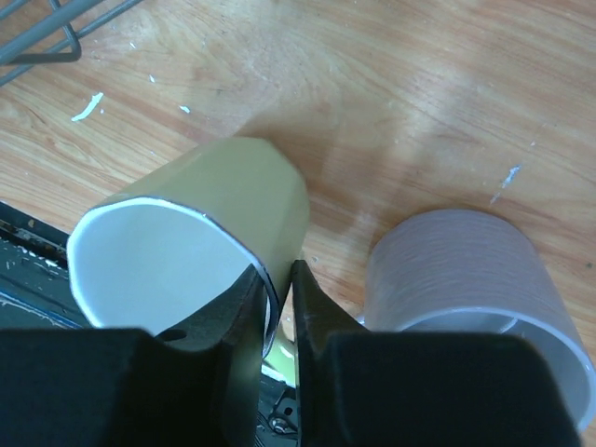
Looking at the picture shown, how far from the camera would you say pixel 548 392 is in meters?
0.031

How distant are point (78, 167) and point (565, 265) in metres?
0.325

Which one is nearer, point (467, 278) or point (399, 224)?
point (467, 278)

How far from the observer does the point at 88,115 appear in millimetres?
240

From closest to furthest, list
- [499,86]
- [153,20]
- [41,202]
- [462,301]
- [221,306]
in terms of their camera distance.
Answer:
[221,306] < [462,301] < [499,86] < [153,20] < [41,202]

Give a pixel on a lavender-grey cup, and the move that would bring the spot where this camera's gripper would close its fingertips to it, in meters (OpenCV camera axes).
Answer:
(466,270), offset (0.081, 0.002, 0.009)

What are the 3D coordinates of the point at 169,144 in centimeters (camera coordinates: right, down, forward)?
(-8.2, -5.0, 23.5)

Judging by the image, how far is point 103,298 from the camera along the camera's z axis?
148 mm

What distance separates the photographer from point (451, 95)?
7.29 inches

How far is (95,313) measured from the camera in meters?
0.143

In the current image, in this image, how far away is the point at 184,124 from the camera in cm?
22.7

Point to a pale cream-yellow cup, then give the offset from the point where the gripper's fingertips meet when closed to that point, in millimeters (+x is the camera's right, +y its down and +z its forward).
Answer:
[219, 200], offset (-20, -27, -24)

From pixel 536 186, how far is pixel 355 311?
0.447ft

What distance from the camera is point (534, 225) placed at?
203 mm

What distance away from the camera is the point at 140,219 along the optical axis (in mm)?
161

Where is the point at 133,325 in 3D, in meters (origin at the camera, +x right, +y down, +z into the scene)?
(-0.069, 0.045, 0.154)

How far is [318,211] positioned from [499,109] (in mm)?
113

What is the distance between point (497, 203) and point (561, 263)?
0.175 feet

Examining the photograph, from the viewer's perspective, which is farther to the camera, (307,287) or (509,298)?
(509,298)
